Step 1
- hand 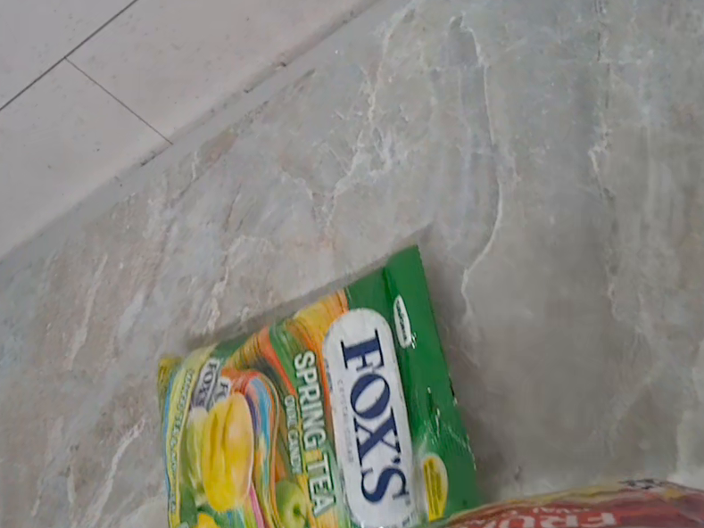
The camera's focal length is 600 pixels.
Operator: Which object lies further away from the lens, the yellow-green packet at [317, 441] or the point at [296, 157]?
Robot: the point at [296, 157]
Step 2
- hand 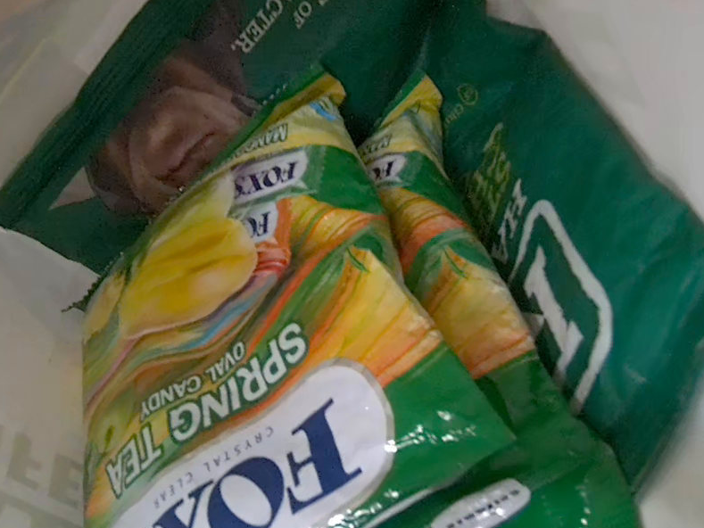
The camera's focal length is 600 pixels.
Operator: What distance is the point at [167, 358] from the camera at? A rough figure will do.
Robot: approximately 20cm
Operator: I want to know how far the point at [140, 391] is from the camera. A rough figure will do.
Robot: approximately 20cm
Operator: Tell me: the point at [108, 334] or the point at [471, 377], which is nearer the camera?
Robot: the point at [471, 377]
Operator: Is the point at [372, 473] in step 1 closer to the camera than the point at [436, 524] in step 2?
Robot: no
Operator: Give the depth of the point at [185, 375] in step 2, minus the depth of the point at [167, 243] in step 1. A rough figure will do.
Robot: -22cm
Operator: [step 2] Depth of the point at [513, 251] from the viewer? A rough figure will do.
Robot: approximately 19cm
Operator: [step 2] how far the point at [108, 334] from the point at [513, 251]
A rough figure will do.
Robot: approximately 14cm
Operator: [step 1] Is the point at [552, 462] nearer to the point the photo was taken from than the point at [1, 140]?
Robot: yes
